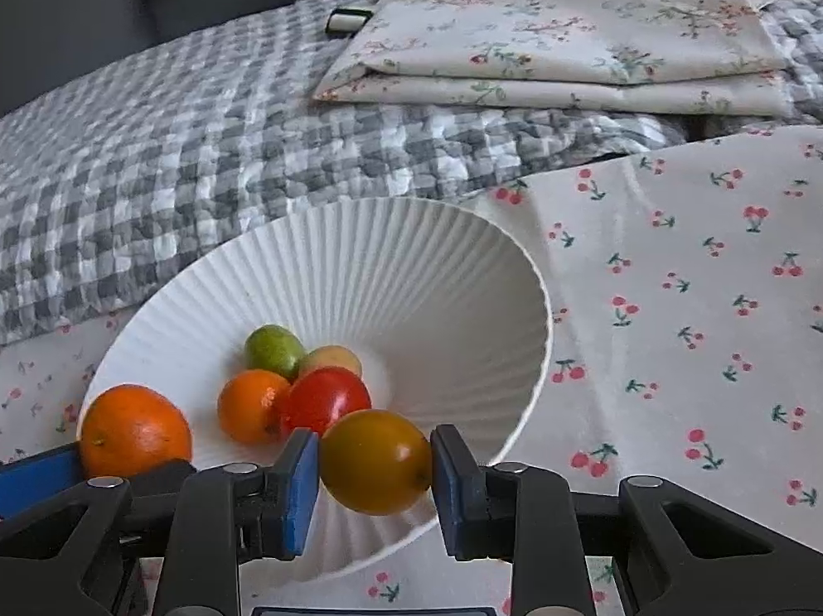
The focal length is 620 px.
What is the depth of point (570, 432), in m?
0.233
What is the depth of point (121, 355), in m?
0.297
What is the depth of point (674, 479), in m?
0.202
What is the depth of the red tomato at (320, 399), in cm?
24.9
